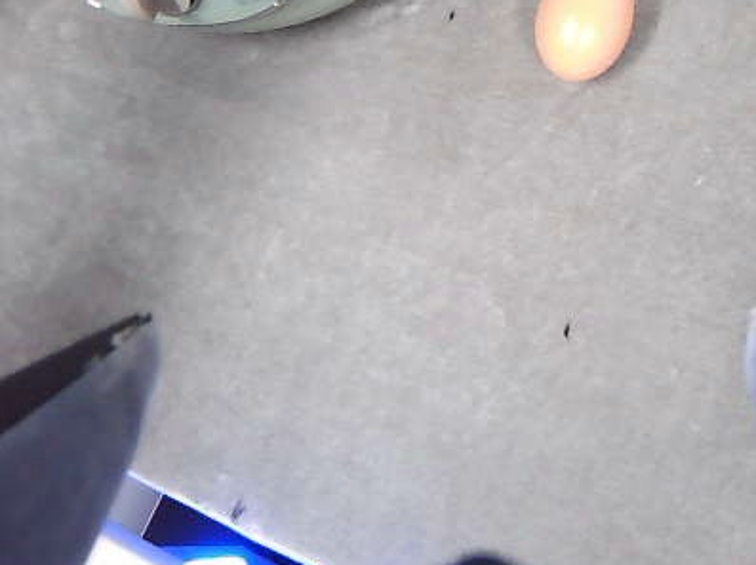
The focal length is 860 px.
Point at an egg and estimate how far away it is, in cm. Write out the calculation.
Pixel: (585, 12)
Endpoints: (536, 18), (633, 18)
Size in pixels = 633 - 536 = 97 px
Actual size ~ 4.3 cm
Depth = focal length * actual size / size in pixels = 860 * 4.3 / 97 = 38.1 cm
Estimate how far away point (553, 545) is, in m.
0.349
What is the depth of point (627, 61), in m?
0.402
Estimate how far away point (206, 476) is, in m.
0.383
